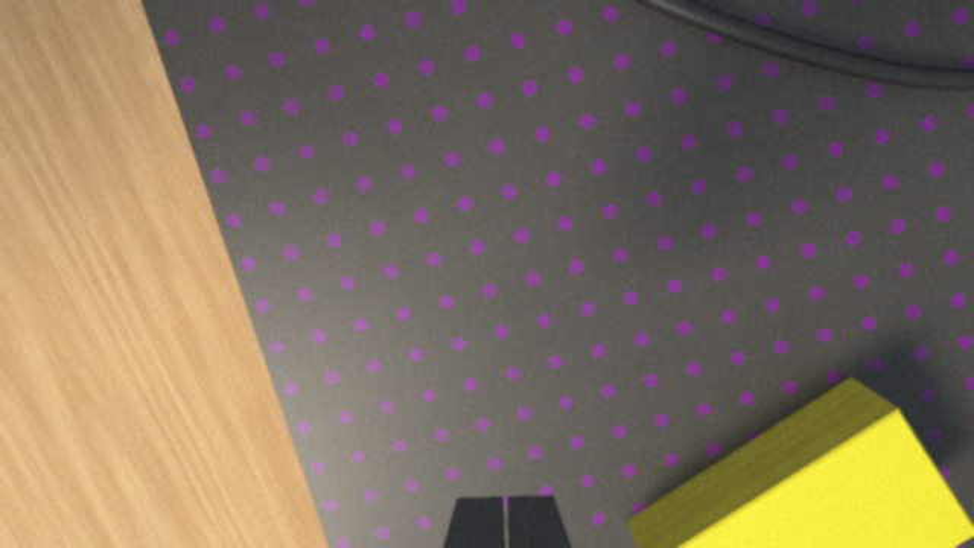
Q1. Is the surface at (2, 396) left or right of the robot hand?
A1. Left.

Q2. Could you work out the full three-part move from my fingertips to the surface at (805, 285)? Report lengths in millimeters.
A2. 94 mm right, 28 mm up, 88 mm forward.

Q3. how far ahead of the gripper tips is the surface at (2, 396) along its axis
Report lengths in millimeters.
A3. 88 mm.

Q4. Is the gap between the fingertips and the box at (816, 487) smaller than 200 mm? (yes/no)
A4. Yes.

